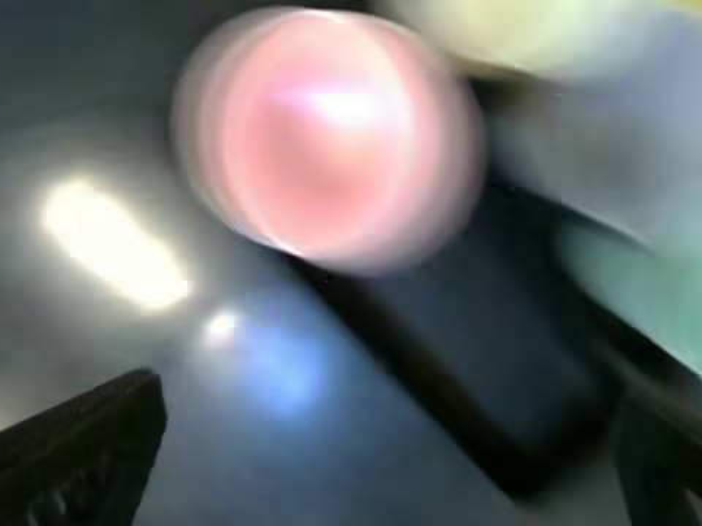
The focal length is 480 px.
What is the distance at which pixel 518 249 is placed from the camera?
26.2cm

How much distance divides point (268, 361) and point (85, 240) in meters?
0.106

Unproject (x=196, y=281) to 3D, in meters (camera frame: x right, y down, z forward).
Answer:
(-0.077, 0.009, 0.238)

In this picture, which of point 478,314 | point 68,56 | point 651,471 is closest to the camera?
point 651,471

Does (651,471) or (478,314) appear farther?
(478,314)

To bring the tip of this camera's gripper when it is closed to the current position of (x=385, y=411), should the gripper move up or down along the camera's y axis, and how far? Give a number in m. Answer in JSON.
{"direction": "down", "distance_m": 0.048}

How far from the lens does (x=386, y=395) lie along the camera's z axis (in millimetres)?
265

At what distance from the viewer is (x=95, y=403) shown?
8.7 cm

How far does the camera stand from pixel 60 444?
77 mm

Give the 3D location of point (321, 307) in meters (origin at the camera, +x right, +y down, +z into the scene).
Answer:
(-0.015, 0.024, 0.251)

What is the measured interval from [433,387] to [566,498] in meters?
0.126

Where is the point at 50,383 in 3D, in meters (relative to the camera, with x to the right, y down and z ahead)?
(-0.147, 0.059, 0.235)

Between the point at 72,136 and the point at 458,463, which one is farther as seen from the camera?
the point at 458,463

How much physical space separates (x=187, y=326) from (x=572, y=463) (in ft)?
0.816

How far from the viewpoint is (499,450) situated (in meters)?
0.284

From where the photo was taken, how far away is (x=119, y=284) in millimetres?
233

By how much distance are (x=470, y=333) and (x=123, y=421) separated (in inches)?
8.11

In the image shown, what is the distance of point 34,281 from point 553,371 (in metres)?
0.281

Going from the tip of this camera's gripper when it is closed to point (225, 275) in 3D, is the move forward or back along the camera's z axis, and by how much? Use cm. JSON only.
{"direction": "forward", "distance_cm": 14.4}

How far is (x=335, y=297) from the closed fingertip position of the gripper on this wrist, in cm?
15.6

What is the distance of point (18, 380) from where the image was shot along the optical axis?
232 millimetres

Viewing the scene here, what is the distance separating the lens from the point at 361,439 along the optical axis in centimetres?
26.7

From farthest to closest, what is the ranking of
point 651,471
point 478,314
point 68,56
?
point 478,314 → point 68,56 → point 651,471

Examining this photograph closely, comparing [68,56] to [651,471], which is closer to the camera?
[651,471]

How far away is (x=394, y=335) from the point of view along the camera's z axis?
0.851 ft

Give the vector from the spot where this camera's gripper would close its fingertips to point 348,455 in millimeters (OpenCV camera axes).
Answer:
(-4, 73, 172)

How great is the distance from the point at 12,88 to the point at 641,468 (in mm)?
264
